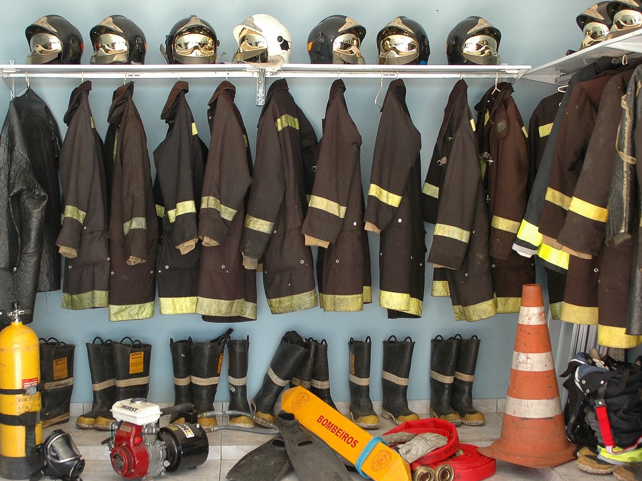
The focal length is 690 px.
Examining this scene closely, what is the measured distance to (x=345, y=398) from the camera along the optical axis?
4317 millimetres

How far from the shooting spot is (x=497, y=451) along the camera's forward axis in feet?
11.5

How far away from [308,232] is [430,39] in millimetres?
1542

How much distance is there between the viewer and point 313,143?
13.2ft

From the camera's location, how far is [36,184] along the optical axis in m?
3.62

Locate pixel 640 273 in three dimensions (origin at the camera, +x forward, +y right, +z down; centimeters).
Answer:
(281, 127, 13)

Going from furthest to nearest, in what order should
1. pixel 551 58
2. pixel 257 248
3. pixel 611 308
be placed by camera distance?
1. pixel 551 58
2. pixel 257 248
3. pixel 611 308

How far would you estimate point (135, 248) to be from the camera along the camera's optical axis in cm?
360

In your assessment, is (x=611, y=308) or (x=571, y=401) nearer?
(x=611, y=308)

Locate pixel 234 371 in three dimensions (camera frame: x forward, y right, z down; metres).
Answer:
(4.03, -0.51, 0.77)

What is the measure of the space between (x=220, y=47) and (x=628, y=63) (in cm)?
222

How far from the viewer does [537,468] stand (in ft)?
11.4

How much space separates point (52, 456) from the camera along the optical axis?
317 cm

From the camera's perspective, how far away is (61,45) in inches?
146

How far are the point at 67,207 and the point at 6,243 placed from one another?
0.36 metres

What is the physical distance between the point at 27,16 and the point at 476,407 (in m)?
3.61

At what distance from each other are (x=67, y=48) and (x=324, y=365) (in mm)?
2304

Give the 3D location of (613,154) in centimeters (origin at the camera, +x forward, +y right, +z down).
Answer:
(293, 121, -36)

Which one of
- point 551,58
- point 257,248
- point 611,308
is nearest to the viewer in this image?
point 611,308

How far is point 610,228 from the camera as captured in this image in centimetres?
282

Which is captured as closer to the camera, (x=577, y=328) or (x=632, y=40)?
(x=632, y=40)

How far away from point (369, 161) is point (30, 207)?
1.95m
